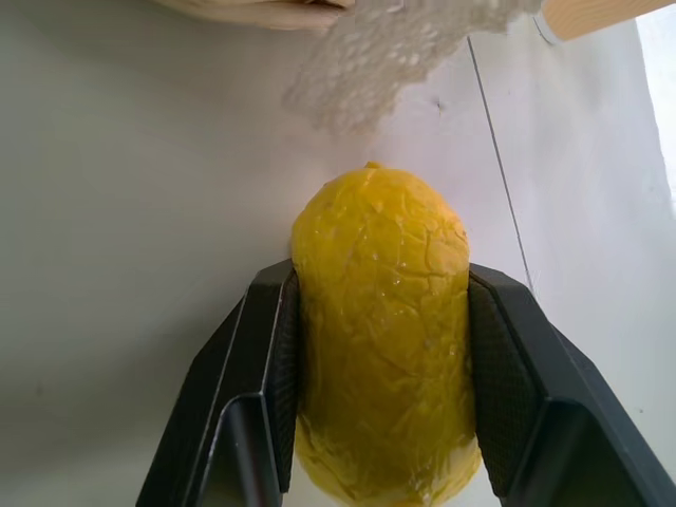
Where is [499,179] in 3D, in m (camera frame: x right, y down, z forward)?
(0.075, -0.034, 0.188)

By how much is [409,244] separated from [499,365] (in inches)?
0.98

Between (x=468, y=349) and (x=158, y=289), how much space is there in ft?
0.201

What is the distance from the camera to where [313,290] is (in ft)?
0.257

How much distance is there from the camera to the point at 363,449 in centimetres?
7.1

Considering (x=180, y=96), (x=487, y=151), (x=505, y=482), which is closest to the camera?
(x=505, y=482)

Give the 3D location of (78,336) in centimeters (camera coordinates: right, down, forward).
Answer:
(-4.7, 1.5, 7.6)

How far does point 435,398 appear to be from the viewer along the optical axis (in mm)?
71

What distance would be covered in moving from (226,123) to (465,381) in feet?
0.250

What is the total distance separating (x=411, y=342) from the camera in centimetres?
7.0

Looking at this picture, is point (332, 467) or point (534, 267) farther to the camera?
point (534, 267)

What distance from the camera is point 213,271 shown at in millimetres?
91

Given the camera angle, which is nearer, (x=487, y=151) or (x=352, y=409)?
(x=352, y=409)

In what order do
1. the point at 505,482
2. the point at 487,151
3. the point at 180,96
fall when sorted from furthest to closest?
the point at 487,151
the point at 180,96
the point at 505,482

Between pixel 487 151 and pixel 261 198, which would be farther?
pixel 487 151

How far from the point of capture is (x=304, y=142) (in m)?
0.107

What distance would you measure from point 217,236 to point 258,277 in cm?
1.8

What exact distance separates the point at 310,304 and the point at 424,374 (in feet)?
0.079

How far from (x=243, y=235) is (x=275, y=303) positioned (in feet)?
0.100

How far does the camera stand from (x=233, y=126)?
0.324 ft

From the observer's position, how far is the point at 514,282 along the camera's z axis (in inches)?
3.10

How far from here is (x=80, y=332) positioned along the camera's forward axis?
76 millimetres

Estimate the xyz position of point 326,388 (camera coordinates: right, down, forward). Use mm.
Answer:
(-1, 24, 74)
